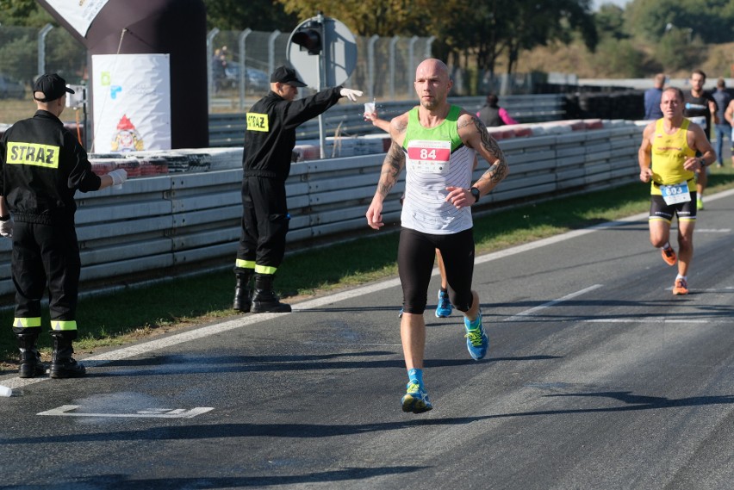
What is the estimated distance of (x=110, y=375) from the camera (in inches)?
307

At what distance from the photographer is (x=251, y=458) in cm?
586

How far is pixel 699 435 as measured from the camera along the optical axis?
6.30 metres

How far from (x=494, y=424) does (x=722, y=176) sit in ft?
61.9

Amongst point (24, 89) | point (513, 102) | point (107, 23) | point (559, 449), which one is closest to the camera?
point (559, 449)

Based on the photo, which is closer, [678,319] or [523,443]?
[523,443]

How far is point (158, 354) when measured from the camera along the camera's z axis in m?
8.47

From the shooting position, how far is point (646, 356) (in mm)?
8344

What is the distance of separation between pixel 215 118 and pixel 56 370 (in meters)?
19.9

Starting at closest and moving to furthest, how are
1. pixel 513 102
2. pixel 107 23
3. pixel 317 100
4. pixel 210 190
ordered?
pixel 317 100 → pixel 210 190 → pixel 107 23 → pixel 513 102

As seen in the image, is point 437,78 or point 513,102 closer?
point 437,78

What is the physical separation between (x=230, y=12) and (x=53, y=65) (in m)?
44.1

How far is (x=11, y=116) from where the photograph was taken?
21.9m

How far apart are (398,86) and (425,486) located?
29483 millimetres

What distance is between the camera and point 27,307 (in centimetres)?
780

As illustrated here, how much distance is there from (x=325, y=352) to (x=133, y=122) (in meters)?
7.51

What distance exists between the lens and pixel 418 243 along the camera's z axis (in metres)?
6.87

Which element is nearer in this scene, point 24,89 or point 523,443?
point 523,443

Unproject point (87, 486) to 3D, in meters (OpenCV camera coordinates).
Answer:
(-1.26, 1.09, 5.39)

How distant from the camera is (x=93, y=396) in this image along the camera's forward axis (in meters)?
7.22

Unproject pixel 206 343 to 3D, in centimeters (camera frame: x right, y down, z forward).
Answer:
(-119, 73, 889)

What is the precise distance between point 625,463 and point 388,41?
29.2 metres

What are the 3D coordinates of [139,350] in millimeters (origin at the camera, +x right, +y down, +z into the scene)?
(-1631, 758, 8578)
